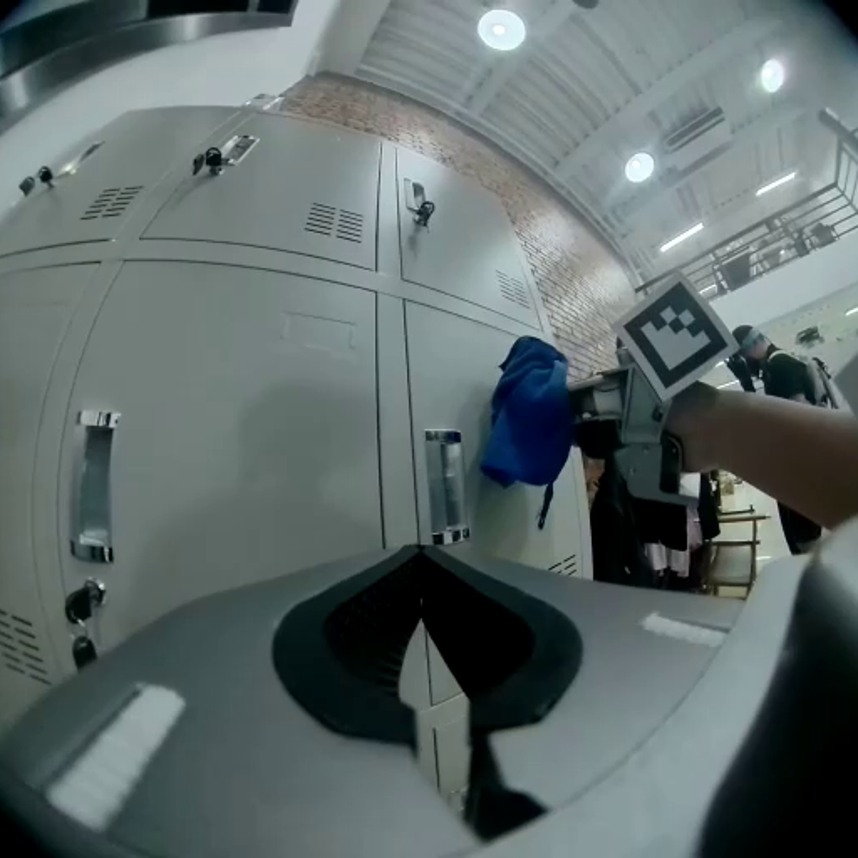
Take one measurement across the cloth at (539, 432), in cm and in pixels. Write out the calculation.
True size ≈ 7.5 cm
Edge pixels: (491, 420), (573, 441)
Size in pixels = √((573 − 491)² + (441 − 420)²) = 85 px
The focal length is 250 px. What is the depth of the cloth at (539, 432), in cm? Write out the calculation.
Depth = focal length × true size / size in pixels = 250 × 7.5 / 85 = 22.1 cm
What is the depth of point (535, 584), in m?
0.068
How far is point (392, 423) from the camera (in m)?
0.221
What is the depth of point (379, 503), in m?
0.197
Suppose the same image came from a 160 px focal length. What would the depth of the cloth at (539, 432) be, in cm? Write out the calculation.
Depth = focal length × true size / size in pixels = 160 × 7.5 / 85 = 14.1 cm
